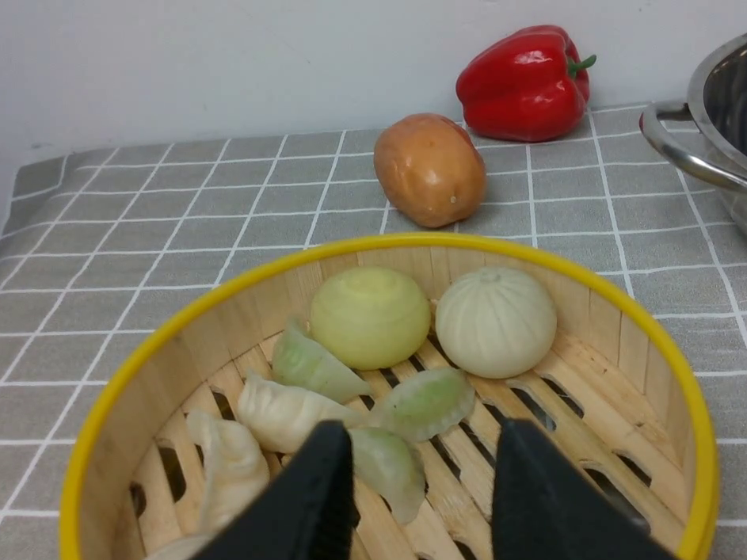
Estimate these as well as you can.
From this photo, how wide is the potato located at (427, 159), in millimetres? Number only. 60
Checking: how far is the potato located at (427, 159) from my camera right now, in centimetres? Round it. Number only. 41
